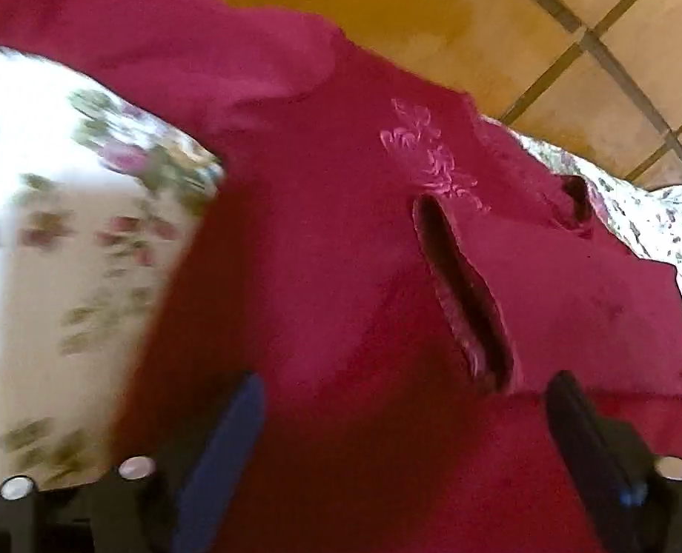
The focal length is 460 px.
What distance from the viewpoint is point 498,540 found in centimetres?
13.1

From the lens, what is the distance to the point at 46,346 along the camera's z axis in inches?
4.08

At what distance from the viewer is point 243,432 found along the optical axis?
0.336 feet

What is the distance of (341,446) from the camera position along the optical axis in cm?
13.0

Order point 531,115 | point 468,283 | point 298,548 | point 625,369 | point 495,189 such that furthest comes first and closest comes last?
point 531,115
point 495,189
point 625,369
point 468,283
point 298,548

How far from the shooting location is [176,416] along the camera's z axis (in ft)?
0.37

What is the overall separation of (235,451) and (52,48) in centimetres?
16.6

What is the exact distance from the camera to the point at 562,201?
0.33m

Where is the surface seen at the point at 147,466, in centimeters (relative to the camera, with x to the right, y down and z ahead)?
(-3.8, 3.6, 7.6)

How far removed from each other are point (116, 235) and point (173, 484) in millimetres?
86

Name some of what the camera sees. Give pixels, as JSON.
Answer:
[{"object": "red garment", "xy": [348, 285]}]

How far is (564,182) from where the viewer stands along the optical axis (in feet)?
1.16

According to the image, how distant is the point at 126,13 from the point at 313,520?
192mm

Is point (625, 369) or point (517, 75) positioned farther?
point (517, 75)

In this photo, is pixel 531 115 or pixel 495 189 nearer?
pixel 495 189

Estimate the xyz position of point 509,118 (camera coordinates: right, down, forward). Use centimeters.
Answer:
(19.4, -18.7, 48.8)

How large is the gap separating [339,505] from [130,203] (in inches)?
4.45

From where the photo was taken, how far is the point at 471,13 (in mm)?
351
